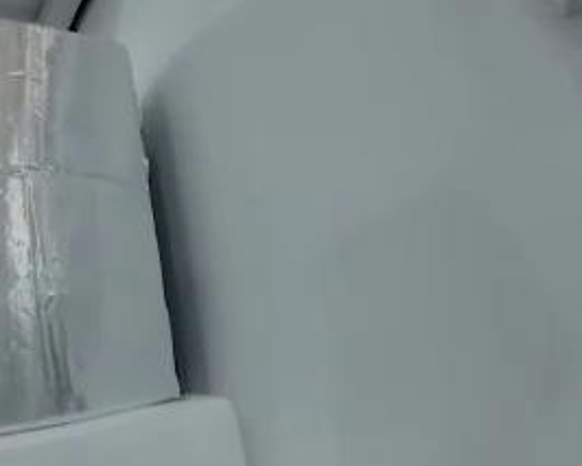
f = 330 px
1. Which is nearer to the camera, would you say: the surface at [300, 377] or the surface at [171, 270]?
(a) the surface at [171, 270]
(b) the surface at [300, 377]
(b) the surface at [300, 377]
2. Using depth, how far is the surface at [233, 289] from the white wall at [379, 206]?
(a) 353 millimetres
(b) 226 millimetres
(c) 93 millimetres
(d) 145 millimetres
(b) 226 millimetres
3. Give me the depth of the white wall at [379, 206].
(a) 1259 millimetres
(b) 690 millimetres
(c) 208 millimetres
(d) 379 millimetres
(d) 379 millimetres
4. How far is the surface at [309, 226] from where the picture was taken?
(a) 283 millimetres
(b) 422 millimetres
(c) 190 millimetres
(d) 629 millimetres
(b) 422 millimetres
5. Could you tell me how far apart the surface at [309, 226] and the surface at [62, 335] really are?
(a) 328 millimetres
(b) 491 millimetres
(a) 328 millimetres
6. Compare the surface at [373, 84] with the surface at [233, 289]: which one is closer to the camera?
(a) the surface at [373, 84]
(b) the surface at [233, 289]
(a) the surface at [373, 84]
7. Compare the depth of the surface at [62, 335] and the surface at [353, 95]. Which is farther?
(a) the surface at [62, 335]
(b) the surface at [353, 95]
(b) the surface at [353, 95]
